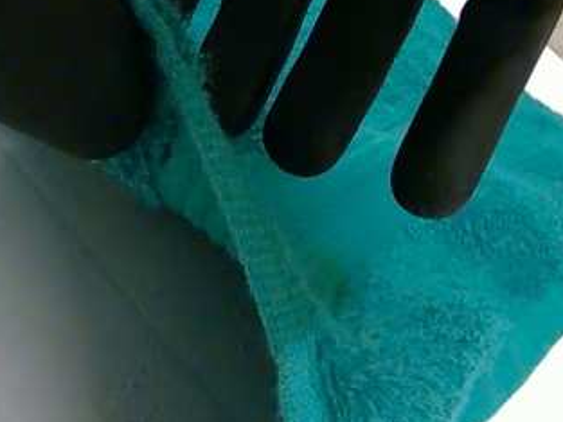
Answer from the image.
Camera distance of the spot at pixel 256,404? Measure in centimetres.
Approximately 15.8 centimetres.
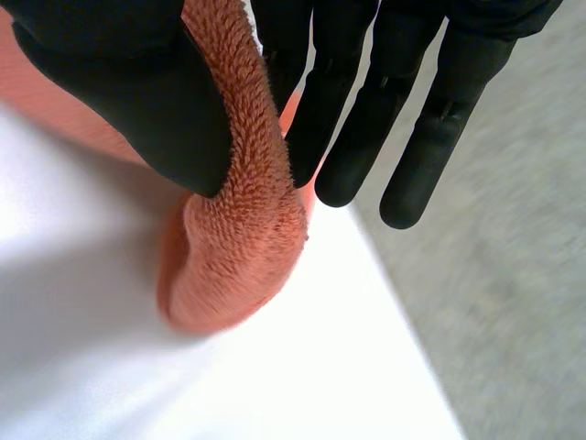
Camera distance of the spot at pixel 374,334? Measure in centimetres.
Approximately 50.5 centimetres.
